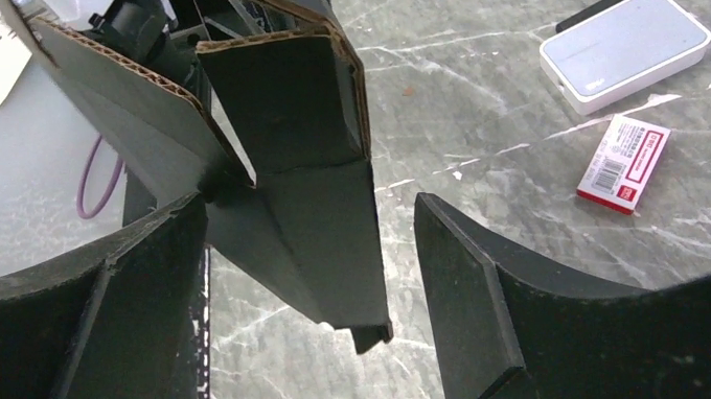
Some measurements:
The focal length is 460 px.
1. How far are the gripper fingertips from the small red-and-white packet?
roughly 29 cm
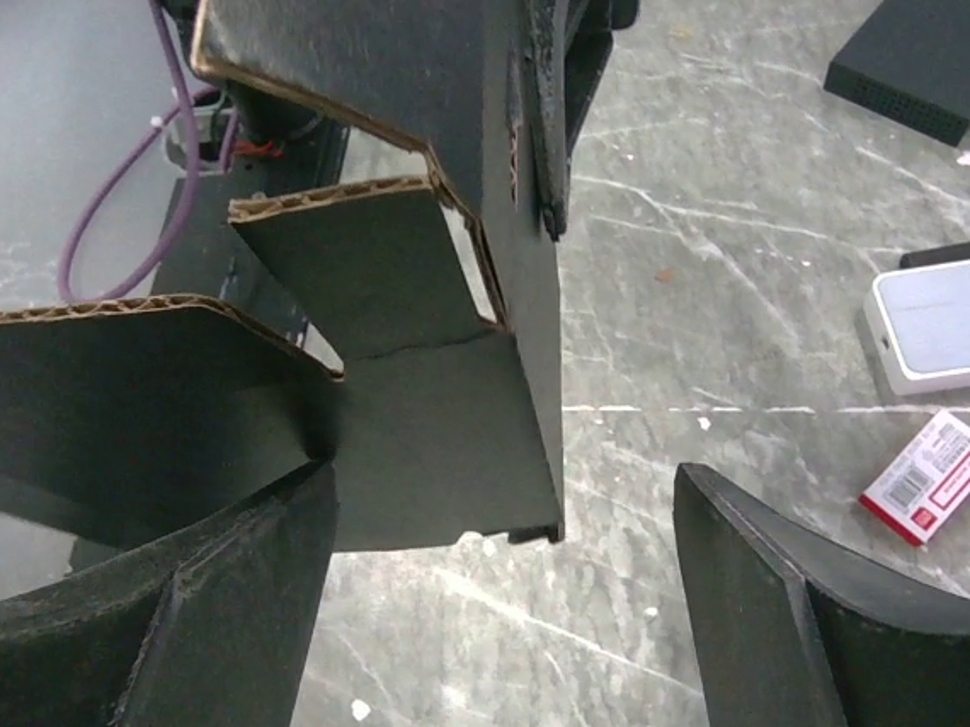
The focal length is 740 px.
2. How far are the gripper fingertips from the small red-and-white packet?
roughly 32 cm
